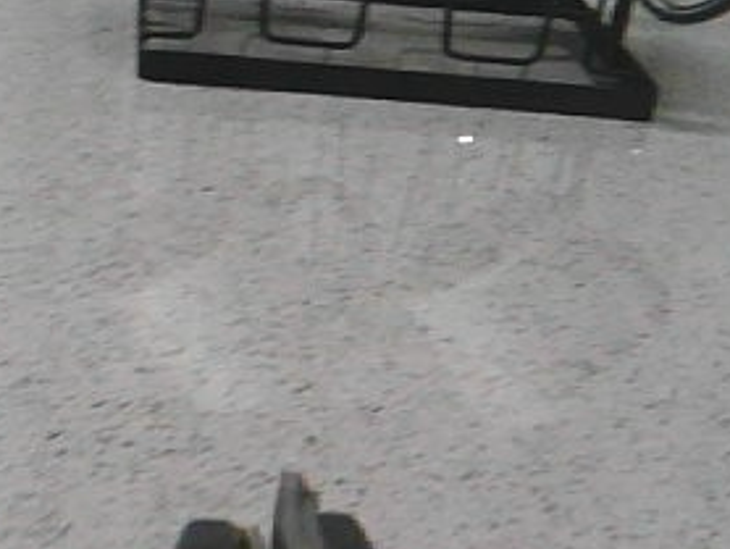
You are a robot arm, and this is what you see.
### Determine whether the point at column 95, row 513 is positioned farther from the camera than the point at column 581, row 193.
No.

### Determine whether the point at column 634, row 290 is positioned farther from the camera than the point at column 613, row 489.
Yes.

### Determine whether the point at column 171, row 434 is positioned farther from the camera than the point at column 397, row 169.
No.

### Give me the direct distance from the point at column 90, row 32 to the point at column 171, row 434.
Approx. 29.7 centimetres.

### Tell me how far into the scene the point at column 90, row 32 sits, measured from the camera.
Approx. 58.0 centimetres.

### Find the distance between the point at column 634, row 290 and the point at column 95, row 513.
Approx. 21.5 centimetres.

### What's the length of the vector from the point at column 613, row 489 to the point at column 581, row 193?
Approx. 18.4 centimetres.

